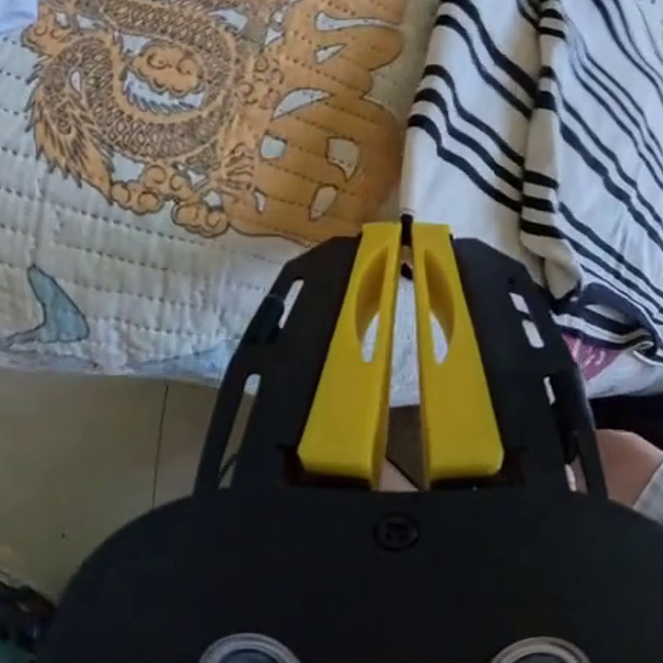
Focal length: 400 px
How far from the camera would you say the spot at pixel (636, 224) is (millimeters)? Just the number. 301
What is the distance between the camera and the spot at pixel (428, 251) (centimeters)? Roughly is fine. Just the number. 10
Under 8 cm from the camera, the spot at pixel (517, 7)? no
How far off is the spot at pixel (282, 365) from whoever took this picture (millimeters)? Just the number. 85
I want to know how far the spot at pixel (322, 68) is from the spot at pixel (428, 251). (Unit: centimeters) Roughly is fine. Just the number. 12
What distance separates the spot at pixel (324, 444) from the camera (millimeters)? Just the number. 73
